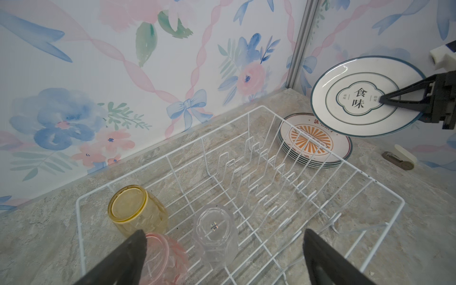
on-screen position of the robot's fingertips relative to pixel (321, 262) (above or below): Above.
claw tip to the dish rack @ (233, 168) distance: 34.9 centimetres.
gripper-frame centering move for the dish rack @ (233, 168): Right 3.0 centimetres, down 16.2 centimetres.
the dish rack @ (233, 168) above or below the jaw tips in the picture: Above.
